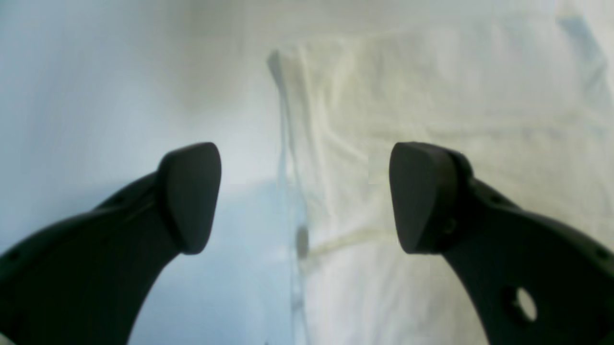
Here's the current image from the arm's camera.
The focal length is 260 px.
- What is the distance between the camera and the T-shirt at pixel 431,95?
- 17.9 centimeters
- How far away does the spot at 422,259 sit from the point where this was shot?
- 16.3 centimeters
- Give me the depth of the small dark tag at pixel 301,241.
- 16.3 centimeters
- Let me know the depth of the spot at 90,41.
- 18.4 centimeters
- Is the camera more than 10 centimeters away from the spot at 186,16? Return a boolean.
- true
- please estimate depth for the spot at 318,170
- 17.0 centimeters
